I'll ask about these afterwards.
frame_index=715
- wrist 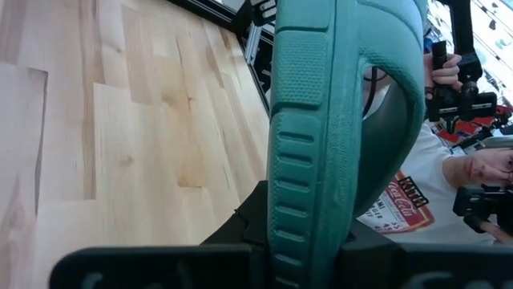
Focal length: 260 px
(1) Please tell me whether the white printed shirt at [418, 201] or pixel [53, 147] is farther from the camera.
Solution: the white printed shirt at [418, 201]
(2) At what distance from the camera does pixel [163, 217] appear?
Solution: approx. 289 millimetres
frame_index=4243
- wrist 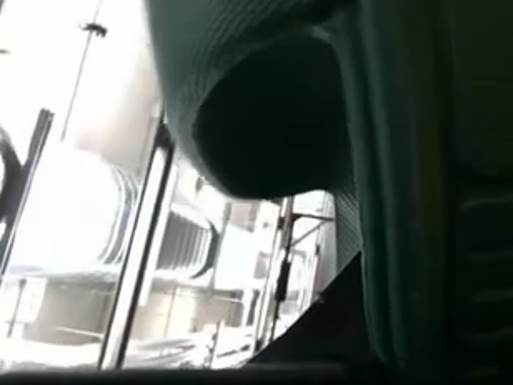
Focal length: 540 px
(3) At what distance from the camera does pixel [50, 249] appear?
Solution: approx. 2684 millimetres
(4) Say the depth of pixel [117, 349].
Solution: approx. 2704 millimetres
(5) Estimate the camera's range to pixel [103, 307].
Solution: approx. 3473 millimetres
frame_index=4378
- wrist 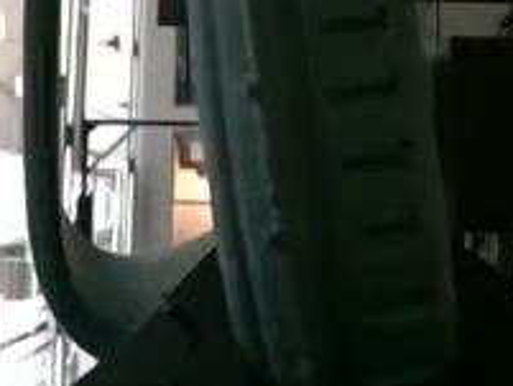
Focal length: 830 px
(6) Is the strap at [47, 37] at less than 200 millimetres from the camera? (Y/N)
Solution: Y
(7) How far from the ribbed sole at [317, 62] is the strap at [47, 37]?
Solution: approx. 61 millimetres
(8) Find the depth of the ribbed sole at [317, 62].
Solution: approx. 70 millimetres
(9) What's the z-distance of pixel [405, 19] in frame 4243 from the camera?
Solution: approx. 58 millimetres
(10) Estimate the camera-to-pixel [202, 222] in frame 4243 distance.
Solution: approx. 4331 millimetres
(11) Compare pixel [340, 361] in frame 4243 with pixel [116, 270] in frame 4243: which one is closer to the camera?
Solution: pixel [340, 361] in frame 4243
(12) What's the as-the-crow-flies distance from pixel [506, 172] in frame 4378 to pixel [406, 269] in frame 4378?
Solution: approx. 2503 millimetres
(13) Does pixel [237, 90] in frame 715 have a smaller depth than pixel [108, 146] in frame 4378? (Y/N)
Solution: Y
